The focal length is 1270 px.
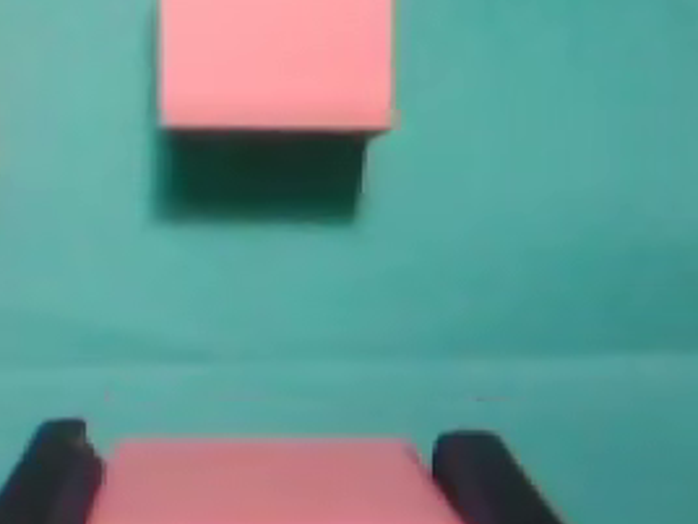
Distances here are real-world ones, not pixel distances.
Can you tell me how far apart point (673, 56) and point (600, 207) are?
0.087 ft

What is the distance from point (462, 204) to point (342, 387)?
1.34 inches

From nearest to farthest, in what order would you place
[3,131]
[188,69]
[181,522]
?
[181,522], [188,69], [3,131]

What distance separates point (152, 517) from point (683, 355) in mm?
124

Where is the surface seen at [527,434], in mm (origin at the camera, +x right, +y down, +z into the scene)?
(28, 27, 205)

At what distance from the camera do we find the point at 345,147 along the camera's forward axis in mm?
200

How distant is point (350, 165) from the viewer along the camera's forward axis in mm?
200

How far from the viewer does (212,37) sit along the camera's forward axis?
0.169 metres

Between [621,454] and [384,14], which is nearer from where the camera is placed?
[384,14]

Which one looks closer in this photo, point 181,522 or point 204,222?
point 181,522

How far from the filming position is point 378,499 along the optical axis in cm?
10.9

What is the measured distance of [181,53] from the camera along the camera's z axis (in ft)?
0.553

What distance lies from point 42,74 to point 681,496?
0.119 m

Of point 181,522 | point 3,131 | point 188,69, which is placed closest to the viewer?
point 181,522

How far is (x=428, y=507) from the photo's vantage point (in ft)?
0.346

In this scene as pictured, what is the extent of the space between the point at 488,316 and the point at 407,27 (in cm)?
4.7

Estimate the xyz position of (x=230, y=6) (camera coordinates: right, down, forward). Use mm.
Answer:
(-16, -34, 168)

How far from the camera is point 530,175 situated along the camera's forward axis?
202 mm

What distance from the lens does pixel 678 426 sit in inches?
8.14

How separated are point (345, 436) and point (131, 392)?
0.034m

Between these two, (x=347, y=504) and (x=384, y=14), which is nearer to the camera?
(x=347, y=504)

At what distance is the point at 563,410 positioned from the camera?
0.205m

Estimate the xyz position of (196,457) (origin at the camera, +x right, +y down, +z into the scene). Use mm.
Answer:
(-14, 18, 120)
